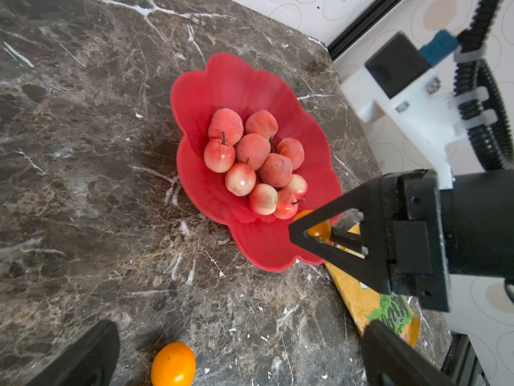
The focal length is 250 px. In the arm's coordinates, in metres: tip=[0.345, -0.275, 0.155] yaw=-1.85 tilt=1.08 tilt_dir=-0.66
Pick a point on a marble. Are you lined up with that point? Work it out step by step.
Marble: pixel (48, 231)
Where the gripper would land, going straight down: (137, 334)
Offset right in the picture ≈ -0.078 m
Offset up in the picture ≈ 0.064 m
Picture right, in the arm's axes = (cos(yaw), sin(yaw)) = (cos(-1.85), sin(-1.85)) = (-0.276, -0.961)
Picture up, in the arm's axes = (-sin(yaw), cos(yaw)) = (0.961, -0.276)
Move = offset right · picture right + offset up · picture up = -0.078 · (-0.276, -0.961) + 0.064 · (0.961, -0.276) = (0.083, 0.057) m
Target = tip + move = (0.345, -0.275) + (0.083, 0.057) = (0.428, -0.218) m
Length of the move = √(0.083² + 0.057²) = 0.101 m
Lined up (within 0.02 m)? 0.101 ≥ 0.02, so no
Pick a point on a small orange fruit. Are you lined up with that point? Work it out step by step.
Small orange fruit: pixel (174, 361)
Where the gripper would land, going straight down: (137, 334)
Offset right in the picture ≈ 0.022 m
Offset up in the picture ≈ -0.016 m
Picture right, in the arm's axes = (cos(yaw), sin(yaw)) = (cos(-1.85), sin(-1.85)) = (-0.276, -0.961)
Picture up, in the arm's axes = (-sin(yaw), cos(yaw)) = (0.961, -0.276)
Move = offset right · picture right + offset up · picture up = 0.022 · (-0.276, -0.961) + (-0.016) · (0.961, -0.276) = (-0.021, -0.017) m
Target = tip + move = (0.345, -0.275) + (-0.021, -0.017) = (0.324, -0.292) m
Length of the move = √((-0.021)² + (-0.017)²) = 0.027 m
Lined up (within 0.02 m)? 0.027 ≥ 0.02, so no
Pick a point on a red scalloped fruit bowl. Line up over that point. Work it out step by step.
Red scalloped fruit bowl: pixel (234, 86)
Where the gripper would land, going straight down: (137, 334)
Offset right in the picture ≈ 0.061 m
Offset up in the picture ≈ 0.265 m
Picture right, in the arm's axes = (cos(yaw), sin(yaw)) = (cos(-1.85), sin(-1.85)) = (-0.276, -0.961)
Picture up, in the arm's axes = (-sin(yaw), cos(yaw)) = (0.961, -0.276)
Move = offset right · picture right + offset up · picture up = 0.061 · (-0.276, -0.961) + 0.265 · (0.961, -0.276) = (0.238, -0.132) m
Target = tip + move = (0.345, -0.275) + (0.238, -0.132) = (0.583, -0.407) m
Length of the move = √(0.238² + (-0.132)²) = 0.272 m
Already lined up (within 0.02 m)? 0.272 ≥ 0.02, so no
